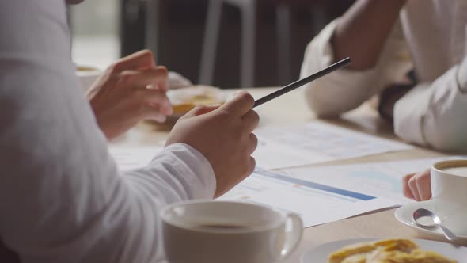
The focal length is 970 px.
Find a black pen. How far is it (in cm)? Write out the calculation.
Position in the image: (302, 81)
Opposite edges: (253, 105), (350, 59)
Size in pixels = √((350 - 253)² + (105 - 59)²) = 107 px
Real size ≈ 10.8 cm
Depth = focal length · real size / size in pixels = 970 · 10.8 / 107 = 97.9 cm
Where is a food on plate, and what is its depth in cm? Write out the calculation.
Position in the image: (194, 97)
Opposite edges: (170, 101), (224, 94)
Size in pixels = √((224 - 170)² + (101 - 94)²) = 54 px
Real size ≈ 8.0 cm
Depth = focal length · real size / size in pixels = 970 · 8.0 / 54 = 143.7 cm
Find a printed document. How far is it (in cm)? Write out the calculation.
Position in the image: (317, 145)
Opposite edges: (258, 146), (411, 146)
Size in pixels = 411 - 258 = 153 px
Real size ≈ 20.6 cm
Depth = focal length · real size / size in pixels = 970 · 20.6 / 153 = 130.6 cm
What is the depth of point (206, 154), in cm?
90.4
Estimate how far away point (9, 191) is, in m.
0.78
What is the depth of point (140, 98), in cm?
122.0
